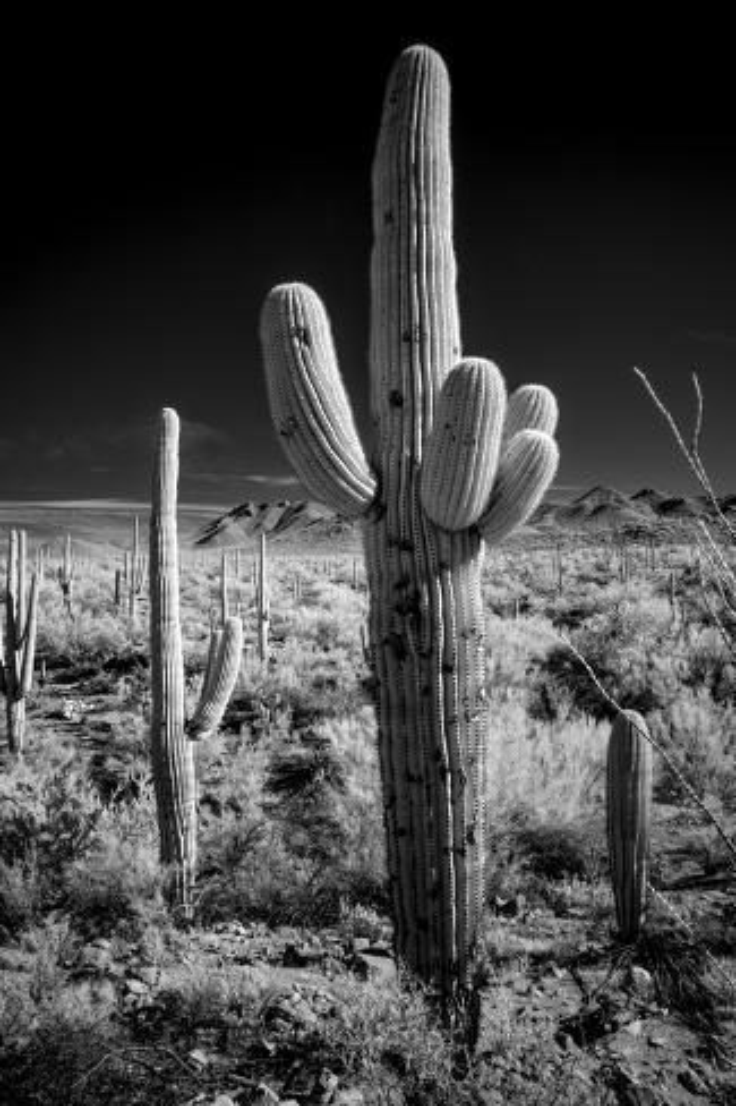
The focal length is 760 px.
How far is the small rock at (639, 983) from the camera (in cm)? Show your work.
Endpoints: (641, 966), (641, 1001)
Real size ~ 20.6 cm
Size in the image = 1001 - 966 = 35 px
Distance = focal length * real size / size in the image = 760 * 20.6 / 35 = 447.3 cm
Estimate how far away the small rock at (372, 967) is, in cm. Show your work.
Endpoints: (356, 968), (396, 968)
Real size ~ 24.5 cm
Size in the image = 396 - 356 = 40 px
Distance = focal length * real size / size in the image = 760 * 24.5 / 40 = 465.5 cm
